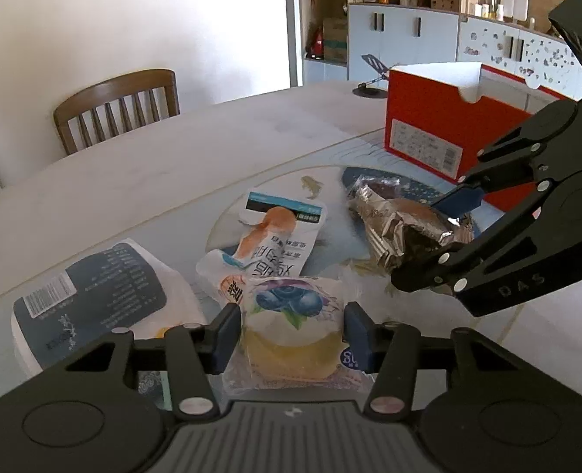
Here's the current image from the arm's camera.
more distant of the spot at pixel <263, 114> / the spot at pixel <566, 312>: the spot at pixel <263, 114>
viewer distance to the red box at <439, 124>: 32 cm
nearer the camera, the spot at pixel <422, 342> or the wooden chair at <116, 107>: the spot at pixel <422, 342>
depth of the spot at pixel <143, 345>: 9 cm
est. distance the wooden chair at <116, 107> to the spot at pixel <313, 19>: 248 cm
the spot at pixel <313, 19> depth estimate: 266 cm
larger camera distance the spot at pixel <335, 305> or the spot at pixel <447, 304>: the spot at pixel <447, 304>
